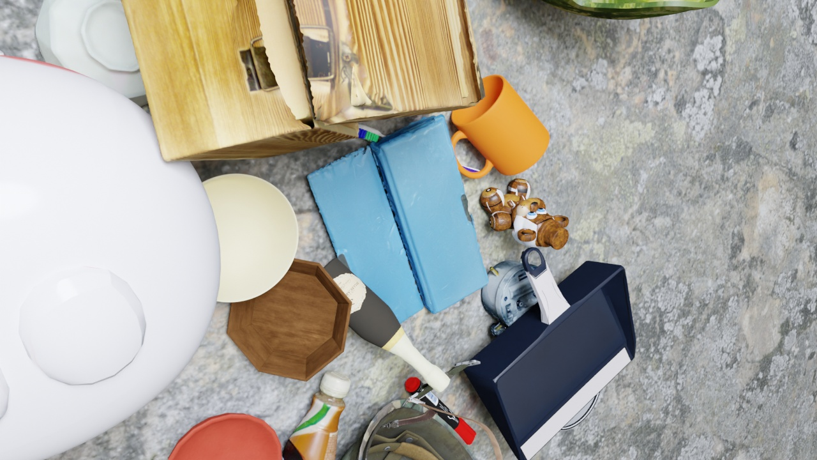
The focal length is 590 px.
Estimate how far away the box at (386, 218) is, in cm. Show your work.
Endpoints: (373, 143), (440, 312)
Physical size ≈ 21.2 cm
Size in the image = √((440 − 373)² + (312 − 143)²) = 182 px
Distance = focal length × physical size / size in the image = 590 × 21.2 / 182 = 68.7 cm
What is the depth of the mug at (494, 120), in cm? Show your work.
Endpoints: (500, 75), (500, 173)
Physical size ≈ 11.8 cm
Size in the image = 173 − 75 = 98 px
Distance = focal length × physical size / size in the image = 590 × 11.8 / 98 = 71.0 cm
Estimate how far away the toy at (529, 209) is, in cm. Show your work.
Endpoints: (490, 187), (559, 249)
Physical size ≈ 11.6 cm
Size in the image = √((559 − 490)² + (249 − 187)²) = 93 px
Distance = focal length × physical size / size in the image = 590 × 11.6 / 93 = 73.6 cm
